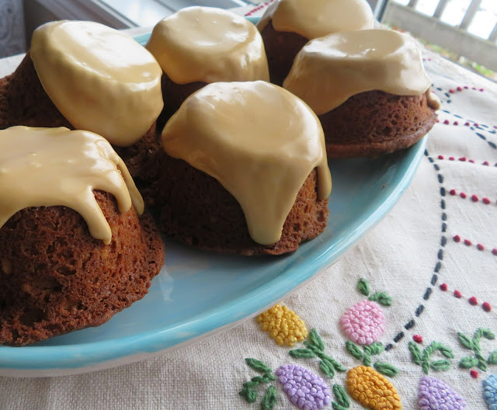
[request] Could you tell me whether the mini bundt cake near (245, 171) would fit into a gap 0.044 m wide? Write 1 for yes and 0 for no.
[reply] 0
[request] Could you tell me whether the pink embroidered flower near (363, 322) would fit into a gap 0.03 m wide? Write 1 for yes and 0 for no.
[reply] 1
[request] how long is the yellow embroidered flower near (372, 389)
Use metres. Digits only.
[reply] 0.025
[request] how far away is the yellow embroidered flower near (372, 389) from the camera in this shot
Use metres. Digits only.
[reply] 0.294
